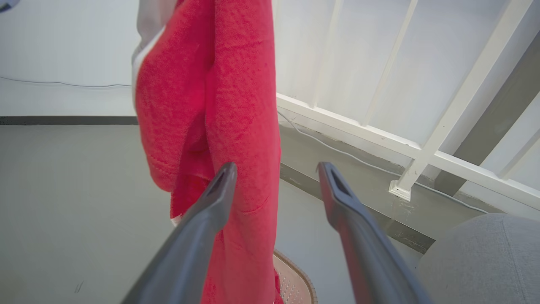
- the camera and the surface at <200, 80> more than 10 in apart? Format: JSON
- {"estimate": false}
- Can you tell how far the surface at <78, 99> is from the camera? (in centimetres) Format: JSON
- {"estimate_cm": 87.5}
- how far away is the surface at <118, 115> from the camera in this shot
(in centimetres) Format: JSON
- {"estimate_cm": 97.5}
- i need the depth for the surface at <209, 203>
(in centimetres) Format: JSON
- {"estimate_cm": 8.0}
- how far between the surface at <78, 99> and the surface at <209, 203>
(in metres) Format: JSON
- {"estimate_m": 1.158}
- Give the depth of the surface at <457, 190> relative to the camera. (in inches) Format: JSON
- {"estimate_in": 29.4}
